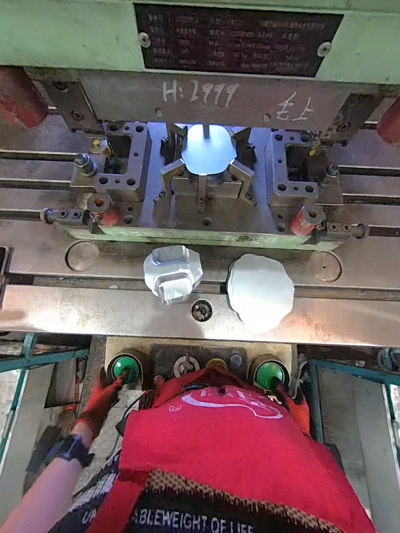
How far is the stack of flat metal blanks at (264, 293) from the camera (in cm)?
54.3
